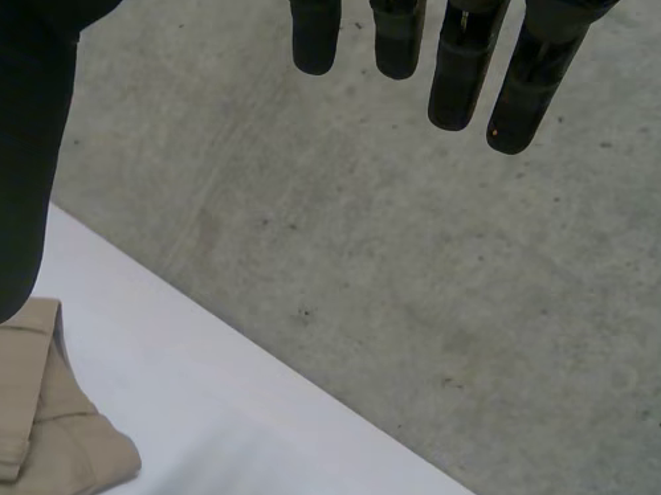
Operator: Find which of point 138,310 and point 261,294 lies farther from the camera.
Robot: point 261,294
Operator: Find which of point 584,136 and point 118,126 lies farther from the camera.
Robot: point 118,126
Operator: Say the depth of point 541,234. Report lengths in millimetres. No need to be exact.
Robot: 641mm
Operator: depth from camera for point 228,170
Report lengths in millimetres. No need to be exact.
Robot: 706mm
